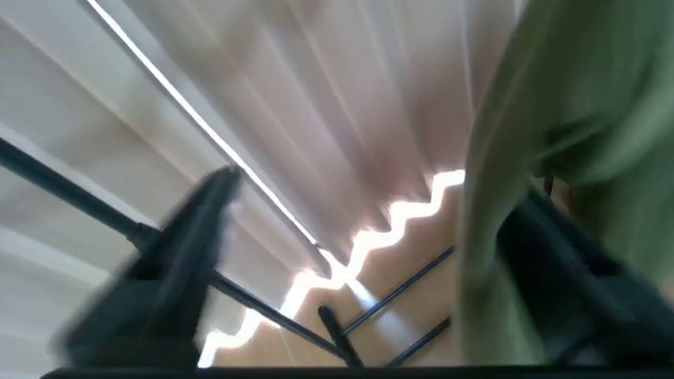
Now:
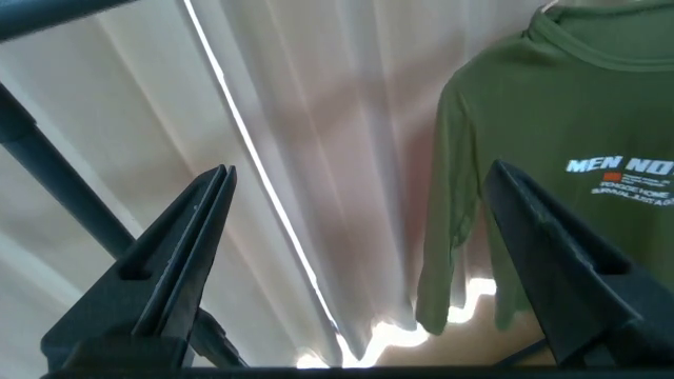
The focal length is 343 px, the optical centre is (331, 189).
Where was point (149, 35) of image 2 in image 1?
out of view
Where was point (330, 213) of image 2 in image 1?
[274, 139]
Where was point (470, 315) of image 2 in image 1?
[437, 207]
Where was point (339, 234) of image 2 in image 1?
[291, 157]
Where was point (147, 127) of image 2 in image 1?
[72, 94]
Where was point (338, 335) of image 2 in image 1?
[323, 250]
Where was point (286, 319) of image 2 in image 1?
[271, 246]
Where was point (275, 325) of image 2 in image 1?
[263, 253]
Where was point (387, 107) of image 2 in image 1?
[293, 25]
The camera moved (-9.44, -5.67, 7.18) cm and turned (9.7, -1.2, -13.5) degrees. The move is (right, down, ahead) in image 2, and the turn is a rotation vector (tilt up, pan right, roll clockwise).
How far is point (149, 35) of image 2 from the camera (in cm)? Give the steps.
Match in image 1: out of view, so can't triangulate
Depth ≈ 42.2 cm
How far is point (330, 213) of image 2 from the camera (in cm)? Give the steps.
Match in image 1: (274, 139)
Lens distortion: small
With the camera's turn undone = (274, 139) rotated by (-9.7, 1.2, 13.5) degrees = (288, 186)
Shift in x = 288 − 330 = -42 px
Pixels from centre = 288 − 331 = -43 px
Depth = (focal length × move right − pixels from centre × move ahead) ÷ shift = (343 × (-9.44) − (-43) × 7.18) ÷ (-42) = (-3237.92 − (-308.74)) ÷ (-42) = -2929.18 ÷ (-42) = 69.7 cm
